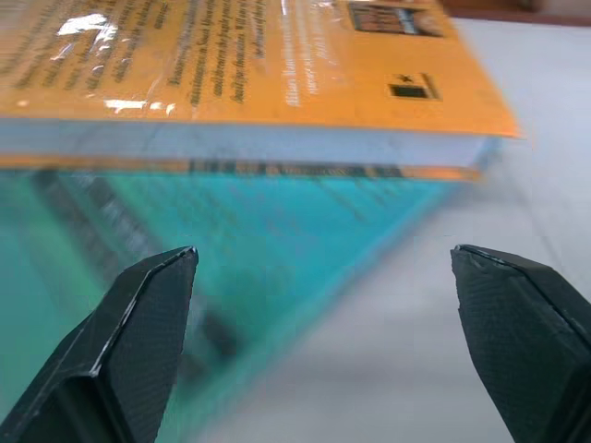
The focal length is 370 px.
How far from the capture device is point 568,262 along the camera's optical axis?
166 millimetres

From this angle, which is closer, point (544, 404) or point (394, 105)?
point (544, 404)

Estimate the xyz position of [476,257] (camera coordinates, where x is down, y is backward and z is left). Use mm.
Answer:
(9, -88, -45)

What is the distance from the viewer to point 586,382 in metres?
0.057

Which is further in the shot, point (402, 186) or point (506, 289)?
point (402, 186)

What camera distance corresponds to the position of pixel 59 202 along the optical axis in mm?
137

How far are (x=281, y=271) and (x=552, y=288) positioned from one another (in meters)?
0.079

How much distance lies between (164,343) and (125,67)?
0.396 ft

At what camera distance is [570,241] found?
175 mm

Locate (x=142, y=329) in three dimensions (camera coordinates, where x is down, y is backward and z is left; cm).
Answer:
(2.0, -6.8, 2.8)

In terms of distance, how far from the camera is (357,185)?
0.161m

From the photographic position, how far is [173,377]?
0.079 m

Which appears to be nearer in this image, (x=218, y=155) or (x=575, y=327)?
(x=575, y=327)

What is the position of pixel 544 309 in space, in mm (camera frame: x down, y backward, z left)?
(16, -66, -46)

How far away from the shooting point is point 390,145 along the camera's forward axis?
0.158 metres

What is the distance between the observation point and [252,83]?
15.2 cm

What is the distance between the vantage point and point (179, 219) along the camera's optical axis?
0.137m

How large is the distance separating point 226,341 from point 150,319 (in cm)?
4.4

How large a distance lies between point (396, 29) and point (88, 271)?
193mm

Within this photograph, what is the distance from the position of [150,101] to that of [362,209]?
0.093 meters

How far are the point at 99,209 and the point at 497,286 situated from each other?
13.1 centimetres
